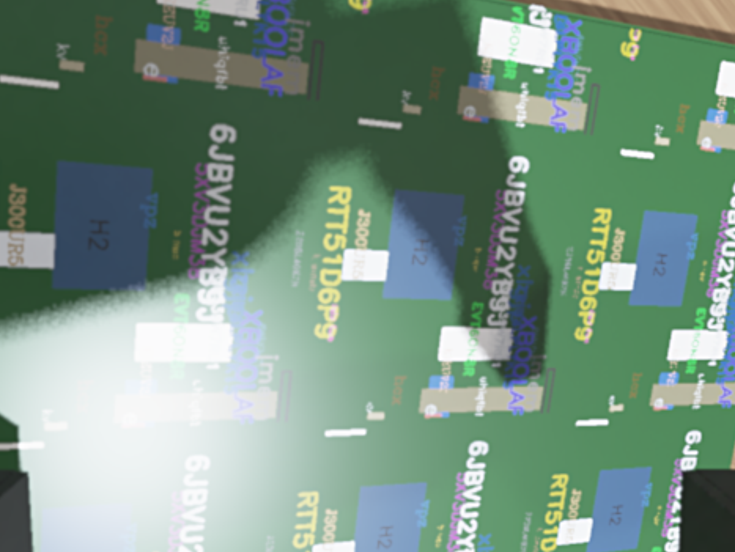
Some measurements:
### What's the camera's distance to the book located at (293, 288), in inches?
Approximately 5.3 in

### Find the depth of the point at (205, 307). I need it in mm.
Approximately 129 mm

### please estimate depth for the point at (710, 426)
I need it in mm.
Approximately 179 mm

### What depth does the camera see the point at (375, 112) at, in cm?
Approximately 13.4 cm

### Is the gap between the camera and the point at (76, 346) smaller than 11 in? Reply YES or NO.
YES

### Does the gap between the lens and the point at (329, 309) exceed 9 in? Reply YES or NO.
NO

